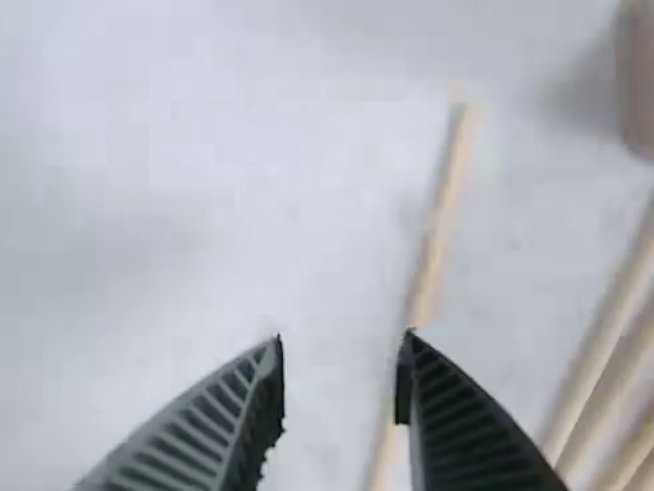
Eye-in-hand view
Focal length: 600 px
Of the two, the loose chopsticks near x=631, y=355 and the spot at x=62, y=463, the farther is the spot at x=62, y=463.
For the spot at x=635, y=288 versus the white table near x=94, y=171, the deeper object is the white table near x=94, y=171.
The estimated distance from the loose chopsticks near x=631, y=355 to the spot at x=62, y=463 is 0.234m.
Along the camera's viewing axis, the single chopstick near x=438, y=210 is 0.235m out.
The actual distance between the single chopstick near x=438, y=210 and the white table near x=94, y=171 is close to 0.148m.
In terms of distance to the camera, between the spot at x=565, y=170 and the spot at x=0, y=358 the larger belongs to the spot at x=0, y=358.
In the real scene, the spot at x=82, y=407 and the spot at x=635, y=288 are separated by 0.227m, point to point.
